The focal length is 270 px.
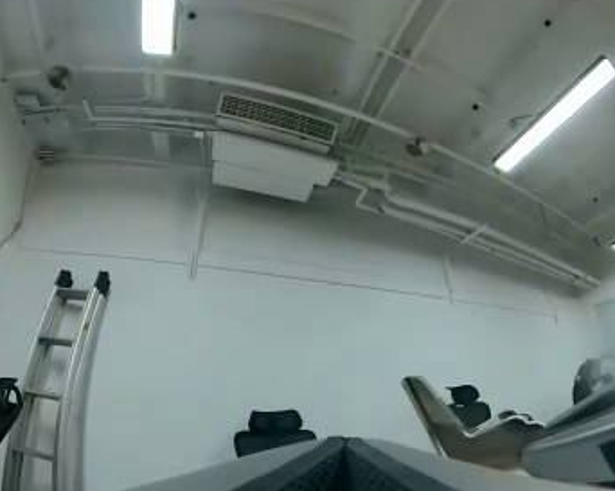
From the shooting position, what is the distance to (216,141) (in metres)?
3.760

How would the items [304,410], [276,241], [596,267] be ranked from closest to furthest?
[304,410], [276,241], [596,267]

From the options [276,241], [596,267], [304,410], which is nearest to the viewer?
[304,410]

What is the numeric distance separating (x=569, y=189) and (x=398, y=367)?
21.862ft

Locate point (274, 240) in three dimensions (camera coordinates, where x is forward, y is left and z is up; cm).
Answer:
(454.6, 54.2, 9.5)

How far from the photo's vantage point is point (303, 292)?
4.152m

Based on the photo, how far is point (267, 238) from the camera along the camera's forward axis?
452.9cm

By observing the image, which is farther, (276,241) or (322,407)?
(276,241)

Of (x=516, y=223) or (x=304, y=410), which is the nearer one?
(x=304, y=410)

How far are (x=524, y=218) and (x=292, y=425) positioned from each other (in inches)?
282.19

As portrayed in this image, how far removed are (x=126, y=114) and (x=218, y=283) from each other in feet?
9.581

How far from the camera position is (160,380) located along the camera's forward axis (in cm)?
296.4

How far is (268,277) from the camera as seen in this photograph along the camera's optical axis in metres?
4.141

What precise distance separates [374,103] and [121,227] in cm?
436.8

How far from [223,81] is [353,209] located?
3194 millimetres

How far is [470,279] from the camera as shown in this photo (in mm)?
5381

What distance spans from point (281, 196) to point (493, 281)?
5175 millimetres

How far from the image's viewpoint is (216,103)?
437.4 centimetres

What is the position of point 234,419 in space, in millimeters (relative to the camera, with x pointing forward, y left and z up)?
(2898, 975, -2094)

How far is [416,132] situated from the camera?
16.059ft

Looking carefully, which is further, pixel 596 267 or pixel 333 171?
pixel 596 267

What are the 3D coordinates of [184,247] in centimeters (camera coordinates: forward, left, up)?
(406.7, 184.7, 2.4)

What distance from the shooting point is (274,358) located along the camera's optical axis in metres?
3.469
